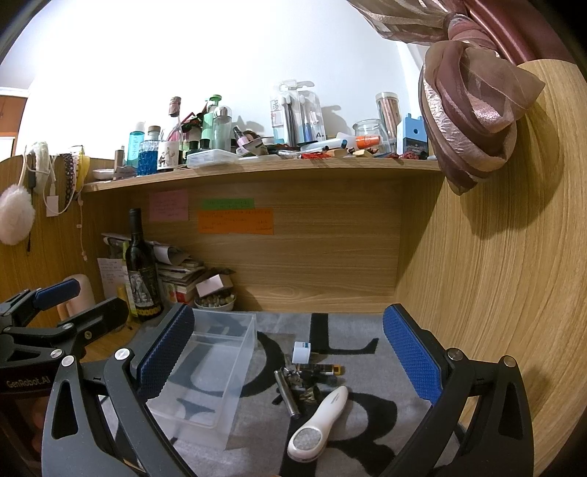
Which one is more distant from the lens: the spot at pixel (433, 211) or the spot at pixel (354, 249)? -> The spot at pixel (354, 249).
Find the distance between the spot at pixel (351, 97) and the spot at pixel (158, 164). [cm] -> 48.3cm.
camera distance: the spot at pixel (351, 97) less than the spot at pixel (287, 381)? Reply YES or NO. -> NO.
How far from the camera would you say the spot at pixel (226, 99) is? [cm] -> 51.6cm.
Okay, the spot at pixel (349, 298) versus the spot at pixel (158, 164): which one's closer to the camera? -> The spot at pixel (158, 164).
